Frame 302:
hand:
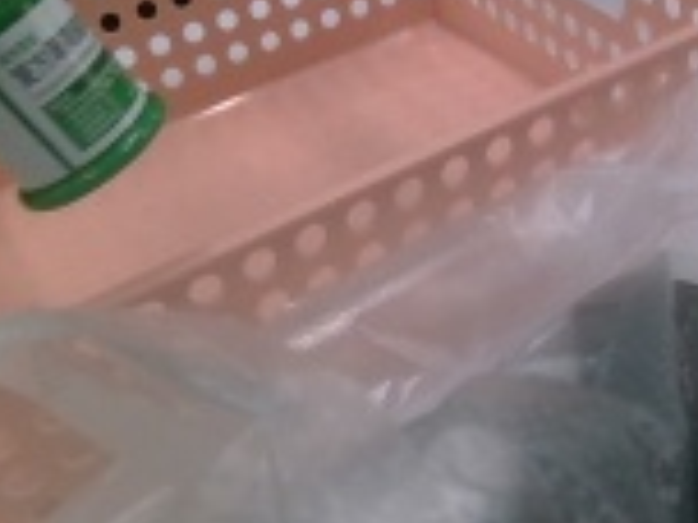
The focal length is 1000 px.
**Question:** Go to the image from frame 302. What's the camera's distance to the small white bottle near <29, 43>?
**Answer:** Roughly 8.9 inches

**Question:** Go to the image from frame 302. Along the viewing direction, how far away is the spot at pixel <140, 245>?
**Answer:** Roughly 16.1 inches

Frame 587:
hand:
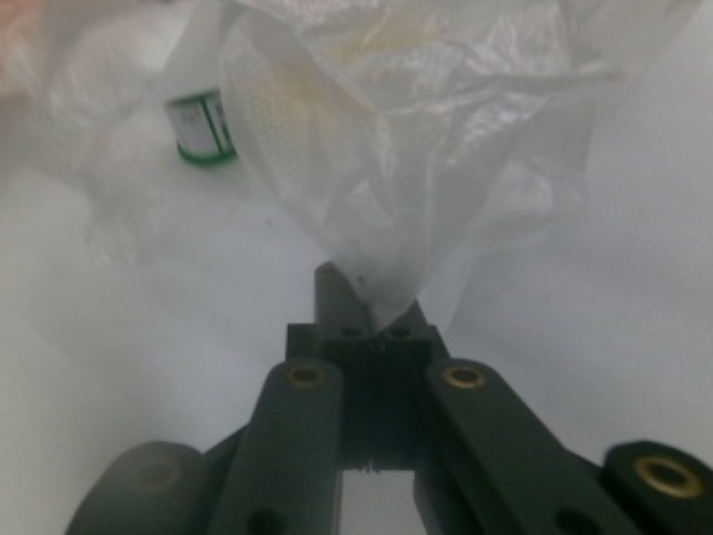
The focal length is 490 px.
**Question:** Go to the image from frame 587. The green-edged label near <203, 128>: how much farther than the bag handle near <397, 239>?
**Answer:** Roughly 3.4 inches

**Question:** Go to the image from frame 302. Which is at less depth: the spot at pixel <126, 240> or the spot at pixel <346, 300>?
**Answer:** The spot at pixel <346, 300>

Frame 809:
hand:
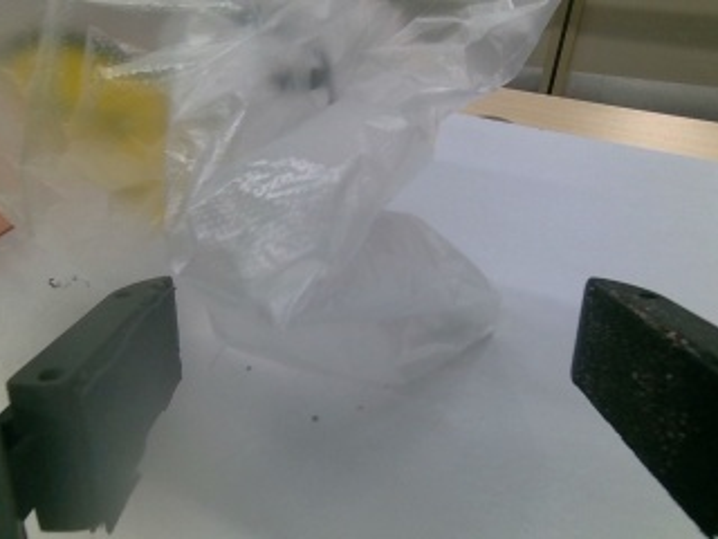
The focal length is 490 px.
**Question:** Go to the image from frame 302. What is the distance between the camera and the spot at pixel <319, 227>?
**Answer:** Roughly 10.7 inches

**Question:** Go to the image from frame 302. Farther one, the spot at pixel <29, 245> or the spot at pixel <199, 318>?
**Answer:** The spot at pixel <29, 245>

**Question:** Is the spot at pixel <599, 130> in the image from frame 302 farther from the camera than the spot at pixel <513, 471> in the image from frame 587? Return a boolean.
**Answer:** True

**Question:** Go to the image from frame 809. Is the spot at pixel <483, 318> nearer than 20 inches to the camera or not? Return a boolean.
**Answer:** True

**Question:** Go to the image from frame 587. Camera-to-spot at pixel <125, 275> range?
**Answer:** Roughly 8.0 inches

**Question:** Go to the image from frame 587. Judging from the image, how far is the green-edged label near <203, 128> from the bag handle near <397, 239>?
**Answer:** Roughly 5.2 inches

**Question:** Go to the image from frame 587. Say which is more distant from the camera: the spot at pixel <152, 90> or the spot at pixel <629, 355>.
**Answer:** The spot at pixel <152, 90>

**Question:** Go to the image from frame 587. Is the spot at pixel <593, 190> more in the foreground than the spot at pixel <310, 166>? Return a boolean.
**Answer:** False

